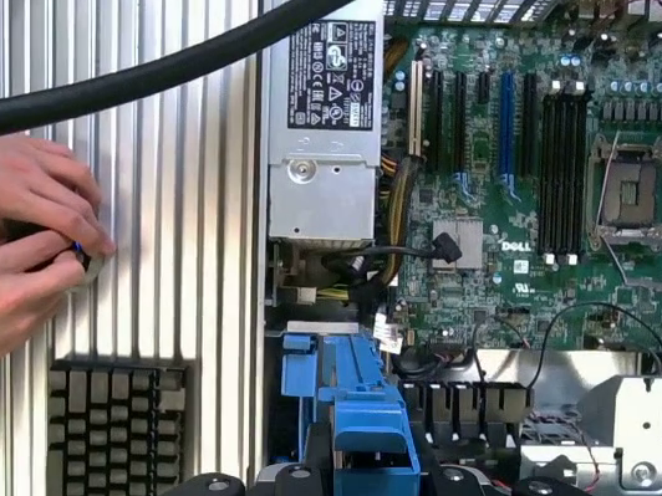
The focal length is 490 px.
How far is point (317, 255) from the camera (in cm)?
43.4
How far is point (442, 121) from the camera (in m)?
0.429
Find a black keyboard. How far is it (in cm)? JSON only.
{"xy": [118, 448], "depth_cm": 43.3}
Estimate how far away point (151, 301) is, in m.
0.463
